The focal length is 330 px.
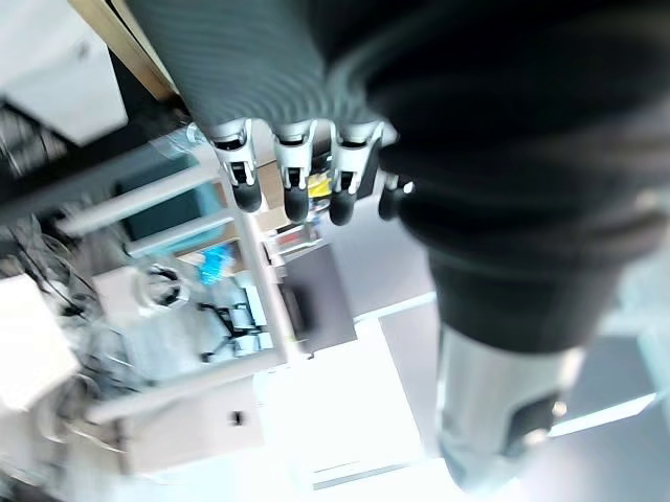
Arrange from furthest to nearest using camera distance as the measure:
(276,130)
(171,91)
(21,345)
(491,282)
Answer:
(21,345), (171,91), (276,130), (491,282)

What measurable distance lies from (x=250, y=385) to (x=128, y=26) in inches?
38.41

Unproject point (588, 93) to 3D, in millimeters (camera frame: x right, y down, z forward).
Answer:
(31, -23, 41)

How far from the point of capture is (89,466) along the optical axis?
2.815ft

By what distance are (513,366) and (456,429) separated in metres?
0.044

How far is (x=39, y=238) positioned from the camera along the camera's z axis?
36.15 inches

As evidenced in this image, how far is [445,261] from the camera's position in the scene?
6.5 cm

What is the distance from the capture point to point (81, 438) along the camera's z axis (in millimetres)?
862

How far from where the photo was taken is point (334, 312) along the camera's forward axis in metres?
1.013

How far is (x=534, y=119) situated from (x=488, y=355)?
45 mm

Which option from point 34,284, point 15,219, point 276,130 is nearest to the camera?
point 276,130

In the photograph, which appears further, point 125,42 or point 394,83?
point 125,42

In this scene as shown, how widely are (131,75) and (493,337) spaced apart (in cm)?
23.3

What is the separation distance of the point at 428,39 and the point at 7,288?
99.0 cm

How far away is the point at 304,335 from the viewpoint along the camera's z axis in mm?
1030

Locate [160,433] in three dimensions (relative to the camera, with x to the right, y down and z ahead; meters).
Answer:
(-0.557, 0.497, 1.001)

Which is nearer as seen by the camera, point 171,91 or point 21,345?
point 171,91

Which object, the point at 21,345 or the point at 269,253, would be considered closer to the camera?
the point at 21,345

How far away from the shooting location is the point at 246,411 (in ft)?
3.254

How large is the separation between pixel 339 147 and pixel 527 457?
14.5 cm

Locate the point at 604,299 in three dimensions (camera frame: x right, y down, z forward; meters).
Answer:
(0.045, 0.005, 0.056)

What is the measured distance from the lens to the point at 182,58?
6.1 cm

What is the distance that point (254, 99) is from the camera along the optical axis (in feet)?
0.232
